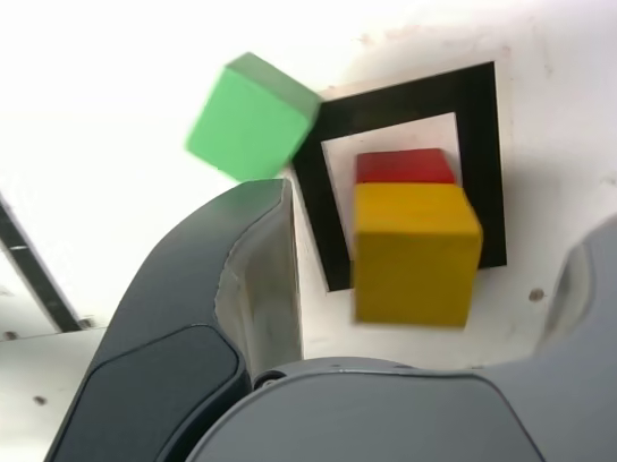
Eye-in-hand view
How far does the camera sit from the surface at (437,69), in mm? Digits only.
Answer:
194
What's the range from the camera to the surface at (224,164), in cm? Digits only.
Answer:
18.0
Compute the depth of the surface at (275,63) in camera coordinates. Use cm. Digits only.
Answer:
19.8
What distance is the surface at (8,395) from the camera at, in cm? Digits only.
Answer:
33.6
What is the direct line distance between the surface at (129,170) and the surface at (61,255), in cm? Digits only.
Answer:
8.0
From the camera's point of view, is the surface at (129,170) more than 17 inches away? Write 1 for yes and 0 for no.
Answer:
0
